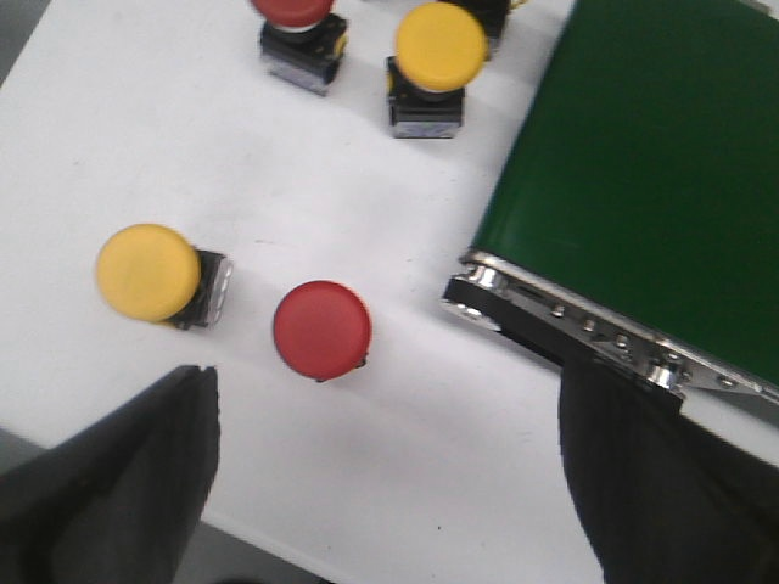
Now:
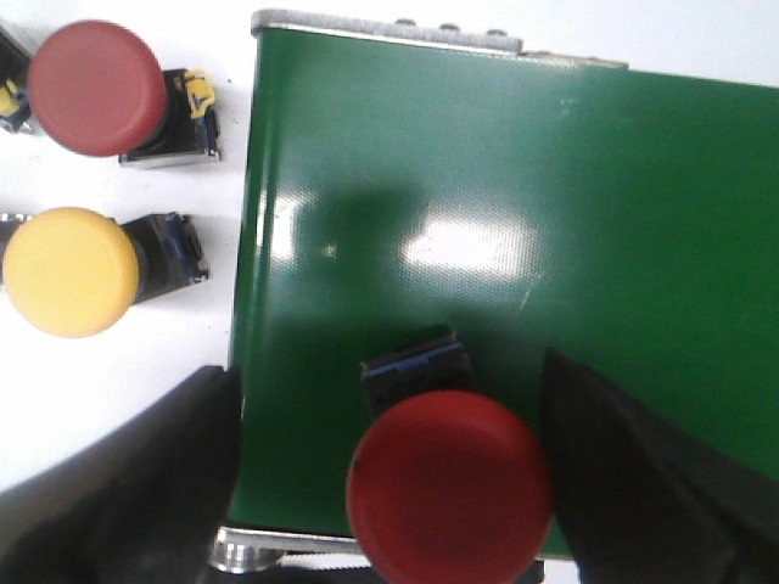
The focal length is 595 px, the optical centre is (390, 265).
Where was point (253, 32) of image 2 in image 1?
out of view
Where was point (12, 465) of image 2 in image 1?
[258, 219]
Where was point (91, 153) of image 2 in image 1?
out of view
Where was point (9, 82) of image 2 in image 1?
out of view
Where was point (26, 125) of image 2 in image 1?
out of view
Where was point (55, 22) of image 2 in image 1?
out of view
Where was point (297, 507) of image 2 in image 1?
[543, 260]
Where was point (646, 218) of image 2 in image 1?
out of view
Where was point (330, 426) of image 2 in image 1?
[584, 211]
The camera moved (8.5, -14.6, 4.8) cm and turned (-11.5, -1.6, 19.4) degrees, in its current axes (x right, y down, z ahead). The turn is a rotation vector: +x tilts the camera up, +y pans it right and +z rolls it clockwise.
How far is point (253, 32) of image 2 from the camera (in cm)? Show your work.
In image 1: out of view, so can't triangulate
Estimated depth ≈ 18.2 cm
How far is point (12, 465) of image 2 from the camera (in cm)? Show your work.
In image 1: (258, 219)
Lens distortion: small
Without the rotation = (258, 219) rotated by (11.5, 1.6, -19.4) degrees = (243, 144)
Shift in y = 144 − 465 = -321 px
Pixels from centre = 144 − 265 = -121 px
Depth = (focal length × move down − pixels from centre × move ahead) ÷ shift = (595 × (-14.6) − (-121) × 4.8) ÷ (-321) = (-8687 − (-580.8)) ÷ (-321) = -8106.2 ÷ (-321) = 25.3 cm
